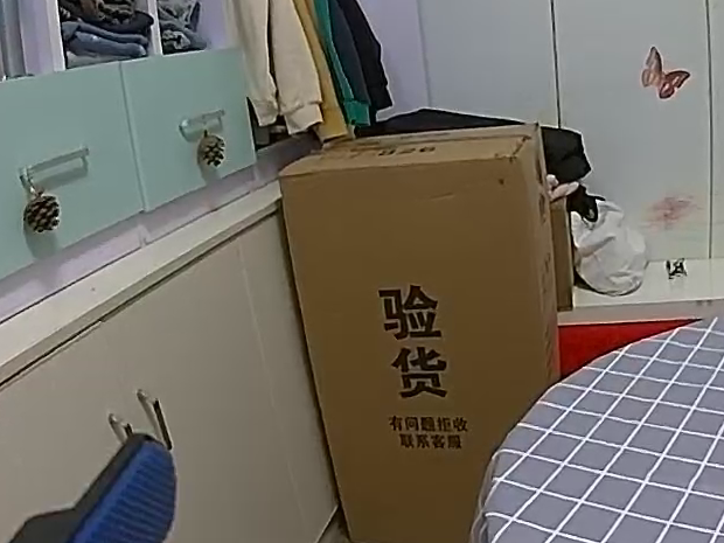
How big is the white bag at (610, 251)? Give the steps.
Actual size ≈ 23.8 cm
Edges: (605, 199), (614, 294)
Apparent size = √((614 − 605)² + (294 − 199)²) = 95 px
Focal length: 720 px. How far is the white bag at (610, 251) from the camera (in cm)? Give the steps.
Distance from the camera = focal length × actual size ÷ apparent size = 720 × 23.8 ÷ 95 = 180.4 cm
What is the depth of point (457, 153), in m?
1.23
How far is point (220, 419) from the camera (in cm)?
107.0
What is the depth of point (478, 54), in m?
1.84
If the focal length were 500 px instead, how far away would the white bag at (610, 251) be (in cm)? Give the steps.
Distance from the camera = focal length × actual size ÷ apparent size = 500 × 23.8 ÷ 95 = 125.3 cm
